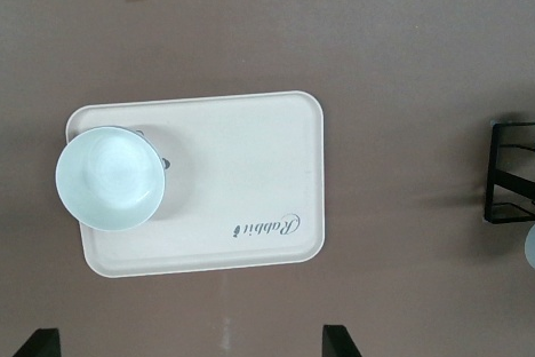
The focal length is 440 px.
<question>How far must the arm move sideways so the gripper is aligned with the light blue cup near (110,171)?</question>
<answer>left by 4.8 in</answer>
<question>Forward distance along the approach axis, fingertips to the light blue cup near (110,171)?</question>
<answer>14.3 in</answer>
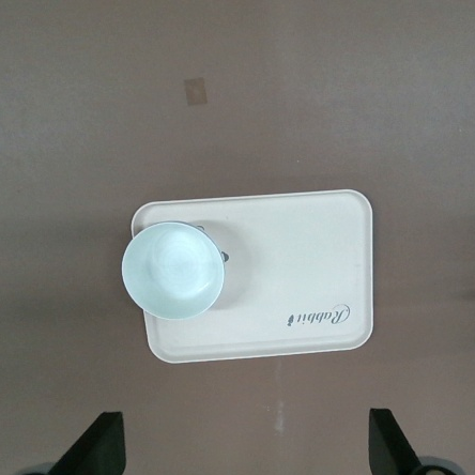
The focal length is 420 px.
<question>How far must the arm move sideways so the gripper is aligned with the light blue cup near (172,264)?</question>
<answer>left by 4.7 in</answer>
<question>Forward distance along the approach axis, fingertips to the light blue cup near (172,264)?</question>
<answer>14.3 in</answer>
